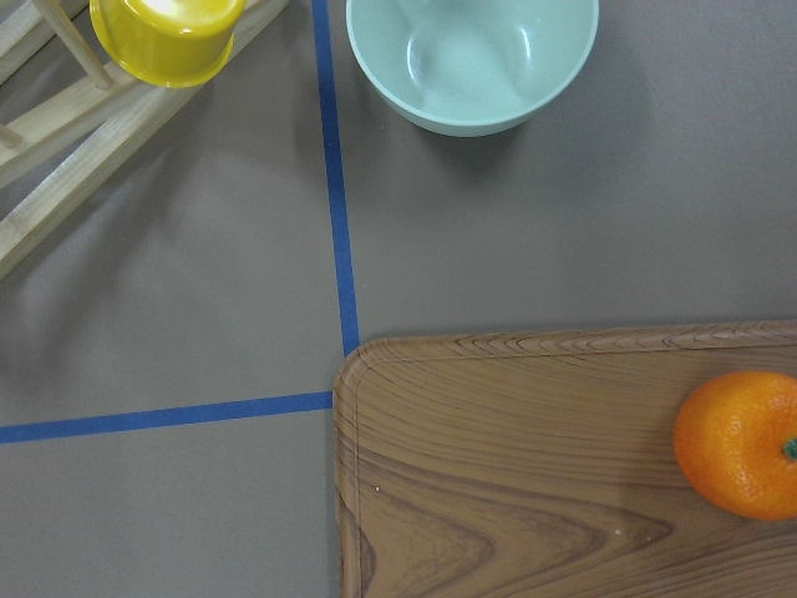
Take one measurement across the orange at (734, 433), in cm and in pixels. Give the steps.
True size ≈ 6.8 cm
Edges: (734, 371), (734, 512)
Size in pixels = 512 - 371 = 141 px
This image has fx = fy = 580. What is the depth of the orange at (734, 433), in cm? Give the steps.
Distance from the camera = focal length * true size / size in pixels = 580 * 6.8 / 141 = 28.0 cm
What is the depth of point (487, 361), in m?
0.322
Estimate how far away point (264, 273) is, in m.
0.348
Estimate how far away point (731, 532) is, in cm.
30.3
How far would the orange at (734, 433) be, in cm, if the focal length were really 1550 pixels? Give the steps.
Distance from the camera = focal length * true size / size in pixels = 1550 * 6.8 / 141 = 74.8 cm
